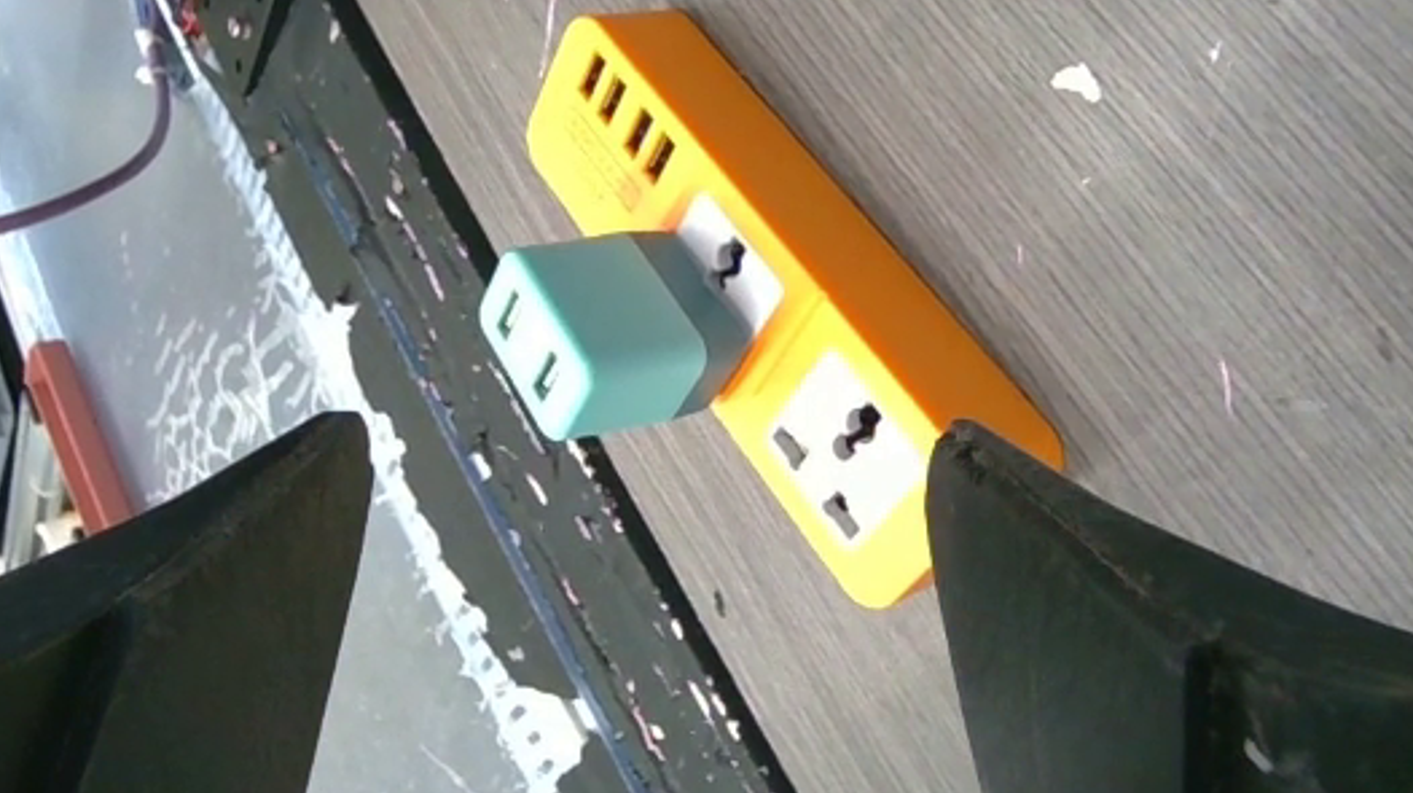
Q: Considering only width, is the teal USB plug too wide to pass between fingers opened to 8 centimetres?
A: No
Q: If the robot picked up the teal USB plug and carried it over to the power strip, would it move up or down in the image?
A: Up
